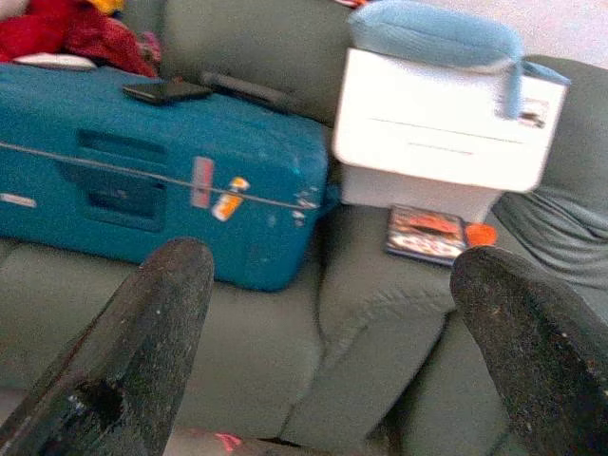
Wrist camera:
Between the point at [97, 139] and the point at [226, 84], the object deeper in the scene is the point at [226, 84].
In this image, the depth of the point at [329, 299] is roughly 63.4 centimetres.
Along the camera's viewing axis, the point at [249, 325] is 63.4 centimetres out.
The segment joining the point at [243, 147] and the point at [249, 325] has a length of 28.7 centimetres.
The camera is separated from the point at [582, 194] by 101.7 centimetres.
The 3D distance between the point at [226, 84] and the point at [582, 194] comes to 95.0 centimetres.
